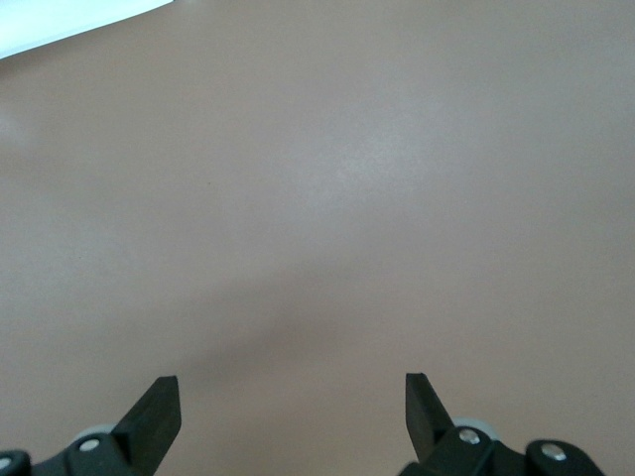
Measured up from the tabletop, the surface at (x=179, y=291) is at 0.000 metres.
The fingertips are 0.469 metres off the tabletop.
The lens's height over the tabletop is 0.628 metres.
